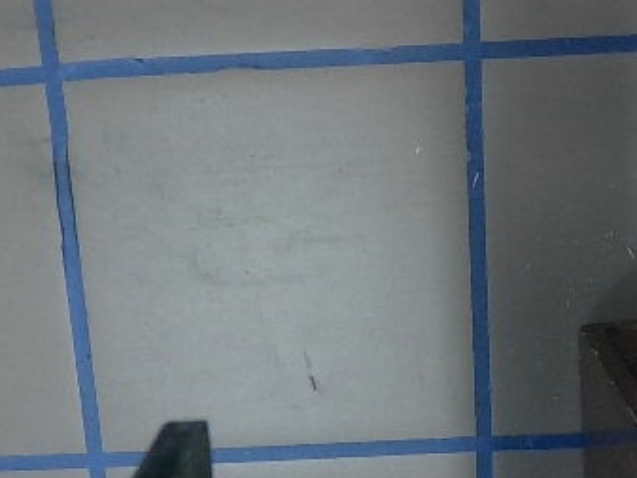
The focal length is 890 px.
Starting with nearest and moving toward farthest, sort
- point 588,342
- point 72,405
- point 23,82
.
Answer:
point 588,342
point 23,82
point 72,405

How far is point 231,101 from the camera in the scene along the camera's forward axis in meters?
0.504

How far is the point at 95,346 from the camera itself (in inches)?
21.34

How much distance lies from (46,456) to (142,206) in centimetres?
16.7

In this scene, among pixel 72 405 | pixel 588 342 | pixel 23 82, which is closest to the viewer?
pixel 588 342

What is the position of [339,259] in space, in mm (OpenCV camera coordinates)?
(12, 12, 516)

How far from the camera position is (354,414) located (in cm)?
53.4

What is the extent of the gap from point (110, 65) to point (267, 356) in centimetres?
18.9

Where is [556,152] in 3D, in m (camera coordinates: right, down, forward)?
(0.135, -0.049, 0.490)

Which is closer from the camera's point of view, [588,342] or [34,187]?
[588,342]

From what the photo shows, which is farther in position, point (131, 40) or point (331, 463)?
point (331, 463)

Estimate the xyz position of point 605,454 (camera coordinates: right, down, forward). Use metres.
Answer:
(0.150, 0.113, 0.452)

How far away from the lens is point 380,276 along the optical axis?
515 mm

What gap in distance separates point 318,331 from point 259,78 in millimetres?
151

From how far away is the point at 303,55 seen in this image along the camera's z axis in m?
0.495

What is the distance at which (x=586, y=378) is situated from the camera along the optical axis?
19.36 inches

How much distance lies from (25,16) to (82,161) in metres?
0.086

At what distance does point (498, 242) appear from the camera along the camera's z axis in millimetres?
504

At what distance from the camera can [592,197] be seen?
1.618ft

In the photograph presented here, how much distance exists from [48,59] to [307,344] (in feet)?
0.717

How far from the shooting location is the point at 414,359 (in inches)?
20.60

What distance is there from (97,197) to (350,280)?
15.3 centimetres

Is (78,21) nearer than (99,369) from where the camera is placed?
Yes
